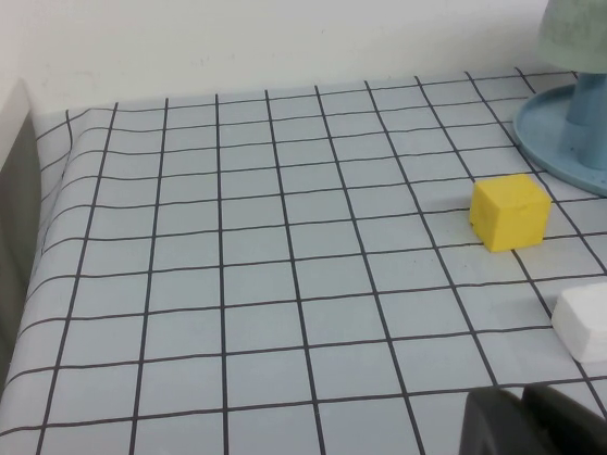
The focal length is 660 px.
[INFO] the yellow cube grasp width (centimeters): 6
[INFO] the yellow cube depth value (centimeters): 47
